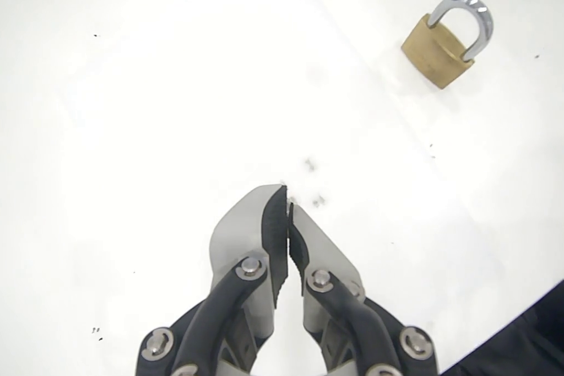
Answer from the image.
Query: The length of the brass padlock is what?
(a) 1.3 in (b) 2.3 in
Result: (b)
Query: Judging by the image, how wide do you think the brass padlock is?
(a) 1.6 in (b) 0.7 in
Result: (a)
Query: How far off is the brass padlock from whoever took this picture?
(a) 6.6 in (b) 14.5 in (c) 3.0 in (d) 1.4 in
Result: (a)
